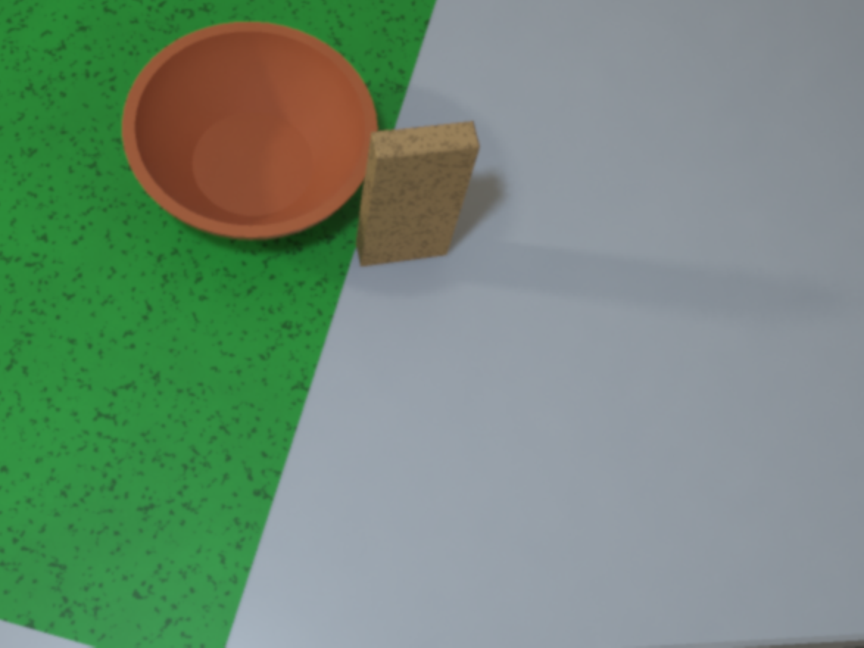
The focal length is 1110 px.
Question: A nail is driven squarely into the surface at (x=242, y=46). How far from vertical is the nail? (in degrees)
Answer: 65

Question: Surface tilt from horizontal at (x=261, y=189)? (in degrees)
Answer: 0

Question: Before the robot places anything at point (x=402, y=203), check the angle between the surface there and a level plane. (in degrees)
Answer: 90

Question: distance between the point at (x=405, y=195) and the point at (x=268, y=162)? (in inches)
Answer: 3

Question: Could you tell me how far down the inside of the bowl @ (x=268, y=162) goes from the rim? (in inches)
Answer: 1

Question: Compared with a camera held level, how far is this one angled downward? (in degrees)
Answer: 66

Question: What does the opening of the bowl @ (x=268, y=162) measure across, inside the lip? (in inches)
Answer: 3

